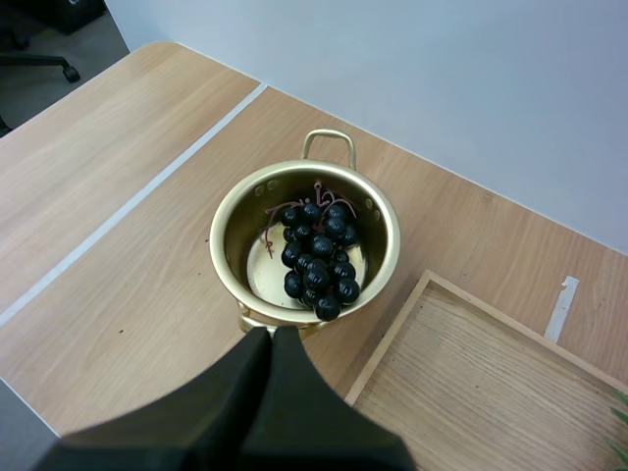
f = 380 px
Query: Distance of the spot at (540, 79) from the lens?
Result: Approximately 32.4 centimetres
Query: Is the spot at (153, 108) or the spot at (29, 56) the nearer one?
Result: The spot at (153, 108)
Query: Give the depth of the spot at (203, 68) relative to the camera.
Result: Approximately 56.5 centimetres
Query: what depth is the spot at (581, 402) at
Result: Approximately 32.1 centimetres
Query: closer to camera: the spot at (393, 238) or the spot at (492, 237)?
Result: The spot at (393, 238)
